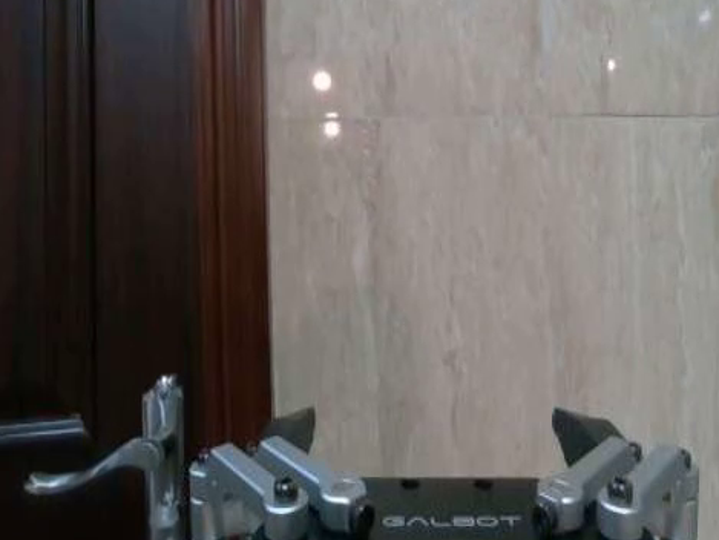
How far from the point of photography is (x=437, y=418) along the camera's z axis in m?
0.415

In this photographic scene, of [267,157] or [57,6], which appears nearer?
[267,157]

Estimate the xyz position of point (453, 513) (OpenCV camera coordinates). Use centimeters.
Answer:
(2.4, 4.7, 12.6)

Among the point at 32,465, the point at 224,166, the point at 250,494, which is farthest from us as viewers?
the point at 32,465

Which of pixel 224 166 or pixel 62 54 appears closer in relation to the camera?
pixel 224 166

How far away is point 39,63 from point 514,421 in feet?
1.707

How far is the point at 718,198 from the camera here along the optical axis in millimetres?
425

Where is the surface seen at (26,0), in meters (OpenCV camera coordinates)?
(-0.326, -0.199, 0.513)

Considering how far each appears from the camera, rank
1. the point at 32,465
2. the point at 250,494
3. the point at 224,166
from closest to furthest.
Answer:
the point at 250,494 < the point at 224,166 < the point at 32,465

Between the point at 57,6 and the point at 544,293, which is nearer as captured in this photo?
the point at 544,293

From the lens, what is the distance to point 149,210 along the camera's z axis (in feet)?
1.661

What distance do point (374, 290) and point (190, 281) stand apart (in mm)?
148

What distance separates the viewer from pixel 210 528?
152 millimetres

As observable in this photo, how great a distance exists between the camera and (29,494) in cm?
49.9

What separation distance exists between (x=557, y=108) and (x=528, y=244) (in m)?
0.097

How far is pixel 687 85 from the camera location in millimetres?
428

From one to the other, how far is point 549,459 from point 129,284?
413 millimetres

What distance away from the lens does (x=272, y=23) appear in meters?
0.423

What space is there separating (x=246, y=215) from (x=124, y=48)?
228 mm

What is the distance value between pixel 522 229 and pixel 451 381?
4.59 inches

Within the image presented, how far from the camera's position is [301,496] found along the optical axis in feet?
0.430

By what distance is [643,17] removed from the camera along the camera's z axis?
42.9cm

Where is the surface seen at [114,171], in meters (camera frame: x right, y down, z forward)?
(-0.240, -0.073, 0.508)
